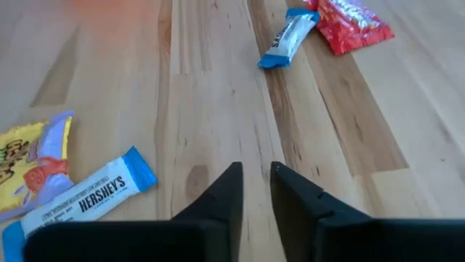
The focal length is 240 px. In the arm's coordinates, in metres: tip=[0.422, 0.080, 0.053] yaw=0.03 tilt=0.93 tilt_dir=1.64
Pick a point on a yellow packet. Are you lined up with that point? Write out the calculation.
Yellow packet: pixel (30, 164)
Going straight down, the gripper lands at: (258, 205)
Error right in the picture: about -0.153 m
Error up in the picture: about 0.024 m
Picture right, in the arm's axes = (cos(yaw), sin(yaw)) = (cos(0.03), sin(0.03)) = (1.000, 0.030)
Picture up, in the arm's axes = (-sin(yaw), cos(yaw)) = (-0.030, 1.000)
Move = error right * picture right + error up * picture up = -0.153 * (1.000, 0.030) + 0.024 * (-0.030, 1.000) = (-0.154, 0.019) m
New position = tip + move = (0.422, 0.080) + (-0.154, 0.019) = (0.268, 0.099) m
Length of the move = sqrt((-0.154)^2 + 0.019^2) = 0.155 m
Lined up (within 0.02 m)? 0.155 >= 0.02, so no
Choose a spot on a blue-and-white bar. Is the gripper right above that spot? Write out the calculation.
Blue-and-white bar: pixel (86, 196)
Going straight down, the gripper lands at: (258, 205)
Error right in the picture: about -0.114 m
Error up in the picture: about 0.004 m
Picture right, in the arm's axes = (cos(yaw), sin(yaw)) = (cos(0.03), sin(0.03)) = (1.000, 0.030)
Picture up, in the arm's axes = (-sin(yaw), cos(yaw)) = (-0.030, 1.000)
Move = error right * picture right + error up * picture up = -0.114 * (1.000, 0.030) + 0.004 * (-0.030, 1.000) = (-0.114, 0.001) m
New position = tip + move = (0.422, 0.080) + (-0.114, 0.001) = (0.308, 0.081) m
Length of the move = sqrt((-0.114)^2 + 0.001^2) = 0.114 m
Lined up (within 0.02 m)? 0.114 >= 0.02, so no
